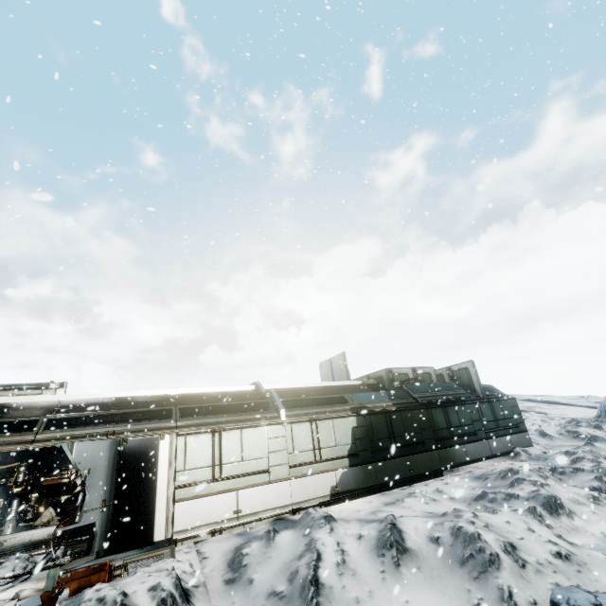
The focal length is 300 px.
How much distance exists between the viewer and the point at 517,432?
641 inches

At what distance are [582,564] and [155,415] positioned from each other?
14821mm

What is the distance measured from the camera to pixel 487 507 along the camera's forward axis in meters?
8.48

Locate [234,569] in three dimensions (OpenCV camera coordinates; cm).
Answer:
(-157, 610, 693)

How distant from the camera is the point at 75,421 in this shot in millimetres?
12711

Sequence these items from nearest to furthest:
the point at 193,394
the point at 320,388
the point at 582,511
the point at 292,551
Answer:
the point at 292,551, the point at 582,511, the point at 193,394, the point at 320,388

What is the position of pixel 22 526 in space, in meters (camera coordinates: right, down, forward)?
(-11.61, 9.26, 12.53)

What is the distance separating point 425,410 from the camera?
14086 mm

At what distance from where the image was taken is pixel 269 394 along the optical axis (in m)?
12.5

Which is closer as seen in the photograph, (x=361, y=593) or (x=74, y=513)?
(x=361, y=593)

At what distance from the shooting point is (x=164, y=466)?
9.02m

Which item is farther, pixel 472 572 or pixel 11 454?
pixel 11 454

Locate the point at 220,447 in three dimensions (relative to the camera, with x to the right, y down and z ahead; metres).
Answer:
(-2.66, 4.64, 9.74)

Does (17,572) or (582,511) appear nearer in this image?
(17,572)

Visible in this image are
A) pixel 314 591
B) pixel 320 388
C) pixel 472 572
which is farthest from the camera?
pixel 320 388

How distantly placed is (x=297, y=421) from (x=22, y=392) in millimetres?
11509

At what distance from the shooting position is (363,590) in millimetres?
5844

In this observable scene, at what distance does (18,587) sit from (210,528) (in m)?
4.14

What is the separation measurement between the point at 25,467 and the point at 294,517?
11.5 m

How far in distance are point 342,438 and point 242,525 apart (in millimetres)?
4439

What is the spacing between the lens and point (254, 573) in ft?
21.7

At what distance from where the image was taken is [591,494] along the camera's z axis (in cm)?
965

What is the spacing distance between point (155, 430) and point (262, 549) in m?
4.70
